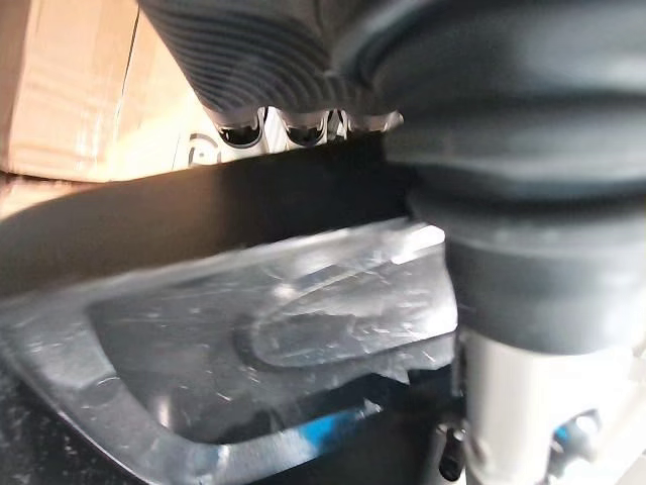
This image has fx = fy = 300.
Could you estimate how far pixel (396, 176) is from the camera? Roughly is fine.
Depth: 0.08 metres.
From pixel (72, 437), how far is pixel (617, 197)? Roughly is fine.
~0.17 metres
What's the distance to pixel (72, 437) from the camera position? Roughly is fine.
Around 0.12 metres.
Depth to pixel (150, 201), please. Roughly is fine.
0.08 metres, roughly.
